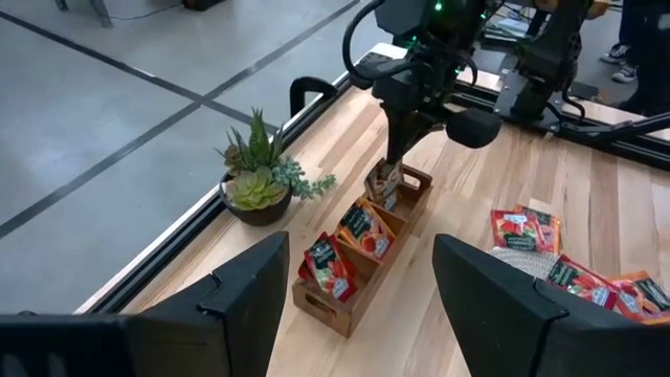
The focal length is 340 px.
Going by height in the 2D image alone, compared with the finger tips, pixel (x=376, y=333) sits lower.
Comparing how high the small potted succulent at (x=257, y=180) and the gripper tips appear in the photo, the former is higher.
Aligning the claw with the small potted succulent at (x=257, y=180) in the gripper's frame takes 11.6 cm to the left and 8.2 cm down.
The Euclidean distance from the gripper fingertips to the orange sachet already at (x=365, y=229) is 33.9 cm.
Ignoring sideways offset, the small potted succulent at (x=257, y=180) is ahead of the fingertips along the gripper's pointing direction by 32.4 cm.
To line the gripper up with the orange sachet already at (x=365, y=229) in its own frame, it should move 2.6 cm to the right and 14.4 cm down.
